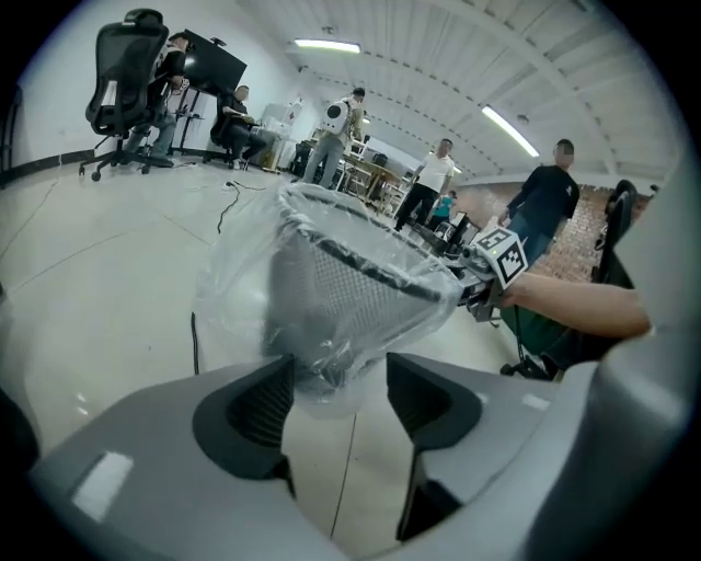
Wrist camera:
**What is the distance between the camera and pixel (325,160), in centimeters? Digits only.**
207.7

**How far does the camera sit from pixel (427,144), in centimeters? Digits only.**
379.6

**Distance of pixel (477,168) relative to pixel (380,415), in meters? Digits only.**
6.024

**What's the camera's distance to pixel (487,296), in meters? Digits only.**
0.222

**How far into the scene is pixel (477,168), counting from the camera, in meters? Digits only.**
3.498

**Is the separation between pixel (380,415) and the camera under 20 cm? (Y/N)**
N

